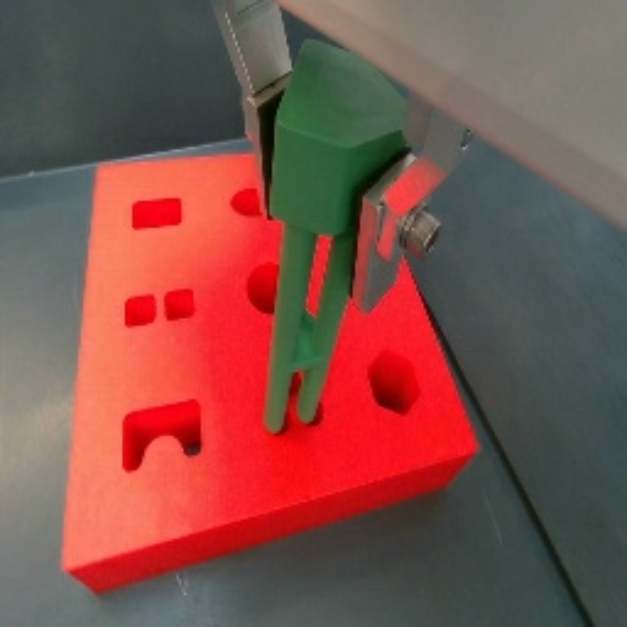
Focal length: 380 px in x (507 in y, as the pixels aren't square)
pixel column 611, row 236 depth value (inches) = 10
range to pixel column 277, row 349 (inches) = 7
greater camera distance (pixel column 566, row 224, pixel column 562, row 45) = pixel column 566, row 224
depth of pixel column 522, row 334 (inches) = 11
pixel column 309, row 248 camera range (inches) = 5
distance camera to pixel column 349, row 184 (inches) = 4
